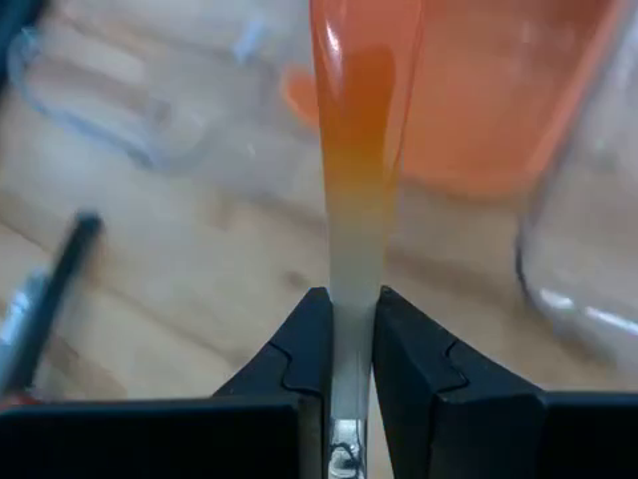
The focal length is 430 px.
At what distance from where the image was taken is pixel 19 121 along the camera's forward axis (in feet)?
1.384

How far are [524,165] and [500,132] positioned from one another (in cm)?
2.6

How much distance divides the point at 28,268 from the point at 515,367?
0.395 meters

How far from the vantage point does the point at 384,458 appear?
263mm

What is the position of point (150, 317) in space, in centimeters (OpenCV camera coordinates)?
(-12.9, 6.0, 33.3)

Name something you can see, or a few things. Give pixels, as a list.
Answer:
- thin utensil [354,228]

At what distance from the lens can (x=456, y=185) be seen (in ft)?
0.925

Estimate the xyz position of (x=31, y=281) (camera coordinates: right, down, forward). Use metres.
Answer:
(-0.244, 0.036, 0.366)

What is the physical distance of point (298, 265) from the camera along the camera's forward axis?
0.305m

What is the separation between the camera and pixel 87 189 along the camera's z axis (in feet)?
1.239

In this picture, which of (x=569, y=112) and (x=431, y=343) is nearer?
(x=431, y=343)

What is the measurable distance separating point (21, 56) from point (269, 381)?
0.516 meters

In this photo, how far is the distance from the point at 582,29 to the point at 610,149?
0.079 metres

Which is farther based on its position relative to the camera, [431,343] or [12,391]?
[12,391]

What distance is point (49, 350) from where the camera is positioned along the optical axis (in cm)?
35.6

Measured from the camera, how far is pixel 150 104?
374 millimetres

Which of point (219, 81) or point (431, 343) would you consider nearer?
point (431, 343)

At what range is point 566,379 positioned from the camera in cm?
24.4
